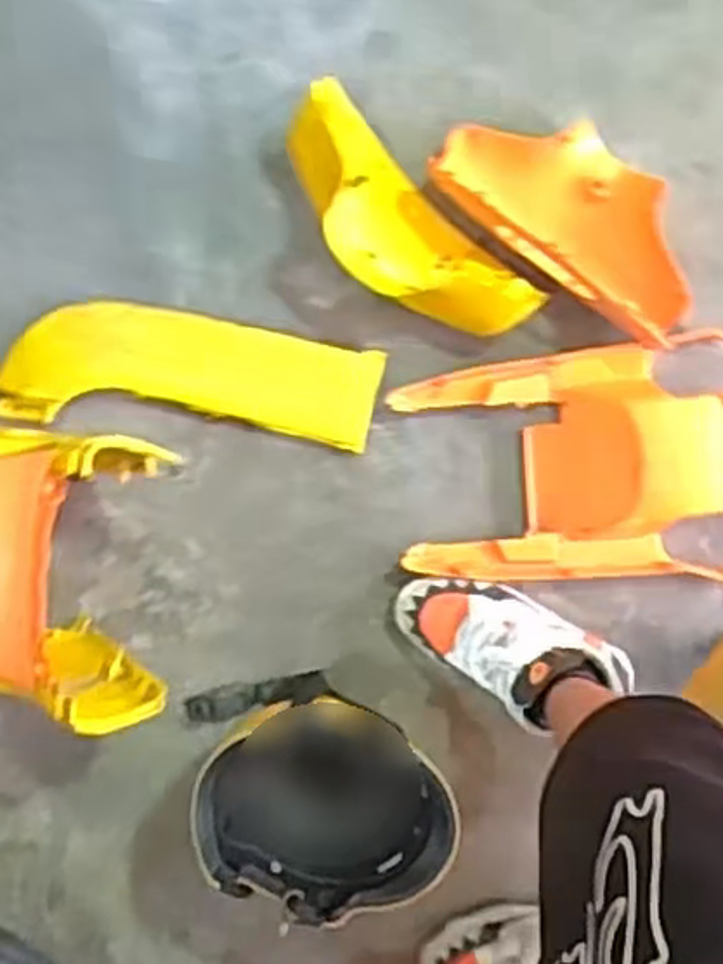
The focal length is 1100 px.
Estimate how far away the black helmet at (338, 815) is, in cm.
114.1
